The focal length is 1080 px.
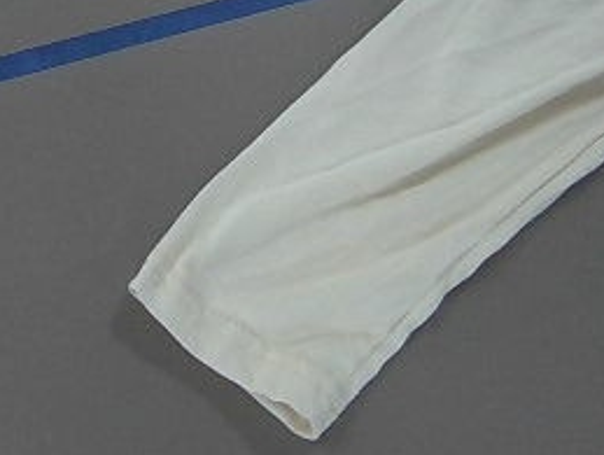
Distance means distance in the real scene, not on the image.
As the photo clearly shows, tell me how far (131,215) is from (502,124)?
0.158 meters

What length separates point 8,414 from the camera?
40.2cm

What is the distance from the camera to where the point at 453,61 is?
0.457 m

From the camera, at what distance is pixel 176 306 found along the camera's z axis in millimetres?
414

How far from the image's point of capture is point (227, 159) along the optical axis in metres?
0.433

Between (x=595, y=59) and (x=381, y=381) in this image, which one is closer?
(x=381, y=381)

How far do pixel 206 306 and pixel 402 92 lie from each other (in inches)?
4.75

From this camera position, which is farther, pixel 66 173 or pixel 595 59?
pixel 595 59

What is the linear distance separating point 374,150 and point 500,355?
9.6 cm

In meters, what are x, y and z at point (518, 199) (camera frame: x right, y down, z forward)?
(0.089, -0.012, 0.454)

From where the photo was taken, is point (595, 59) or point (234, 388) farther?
point (595, 59)

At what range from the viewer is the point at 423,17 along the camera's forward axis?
457 mm

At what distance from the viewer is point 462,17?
46.1 cm

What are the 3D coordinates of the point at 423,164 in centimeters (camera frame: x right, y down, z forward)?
(4.9, -2.6, 44.3)

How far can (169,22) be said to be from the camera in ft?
1.423

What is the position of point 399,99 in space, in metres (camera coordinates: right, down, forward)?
(0.040, -0.053, 0.450)

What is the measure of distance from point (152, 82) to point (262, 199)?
64 millimetres

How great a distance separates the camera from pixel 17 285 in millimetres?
408

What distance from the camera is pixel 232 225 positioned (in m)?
0.425

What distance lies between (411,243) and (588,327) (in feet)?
0.270
